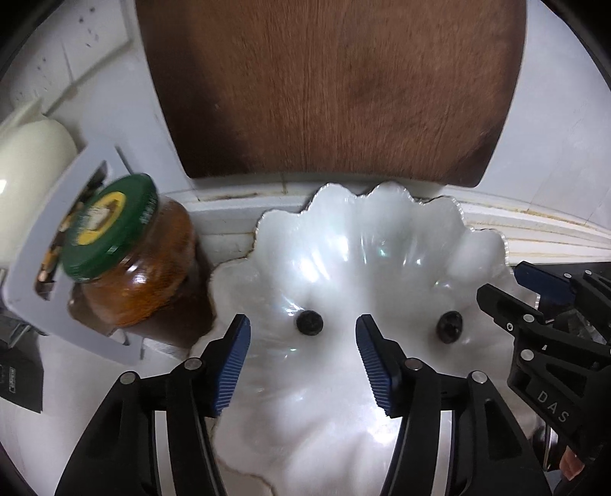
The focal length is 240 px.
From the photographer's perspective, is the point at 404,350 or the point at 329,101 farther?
the point at 404,350

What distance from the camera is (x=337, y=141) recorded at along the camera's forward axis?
0.502 ft

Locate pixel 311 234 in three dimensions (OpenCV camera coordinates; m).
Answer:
(0.007, -0.021, 0.204)

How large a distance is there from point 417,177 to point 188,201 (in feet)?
0.79

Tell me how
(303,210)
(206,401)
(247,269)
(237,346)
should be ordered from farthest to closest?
(303,210)
(247,269)
(237,346)
(206,401)

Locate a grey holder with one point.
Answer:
(34,267)

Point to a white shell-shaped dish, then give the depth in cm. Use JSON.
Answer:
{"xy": [344, 237], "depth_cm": 21.5}

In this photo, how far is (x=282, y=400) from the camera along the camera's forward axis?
0.16 m

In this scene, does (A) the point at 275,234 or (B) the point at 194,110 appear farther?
(A) the point at 275,234

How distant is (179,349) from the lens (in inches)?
7.75

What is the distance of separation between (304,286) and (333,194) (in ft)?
0.28

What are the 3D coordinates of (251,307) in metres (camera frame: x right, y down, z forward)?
(-0.040, 0.037, 0.175)

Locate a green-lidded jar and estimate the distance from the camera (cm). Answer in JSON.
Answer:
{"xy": [130, 260], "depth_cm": 10.2}

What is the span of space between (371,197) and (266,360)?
0.560 ft

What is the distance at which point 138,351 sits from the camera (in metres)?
0.18

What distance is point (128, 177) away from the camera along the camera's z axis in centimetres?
11.9

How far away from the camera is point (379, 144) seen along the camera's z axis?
0.15 metres

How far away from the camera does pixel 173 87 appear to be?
112mm

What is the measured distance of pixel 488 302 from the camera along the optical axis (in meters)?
0.11

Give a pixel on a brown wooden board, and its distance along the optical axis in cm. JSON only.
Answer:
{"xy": [328, 88], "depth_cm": 12.0}

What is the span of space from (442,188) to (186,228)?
0.25 m
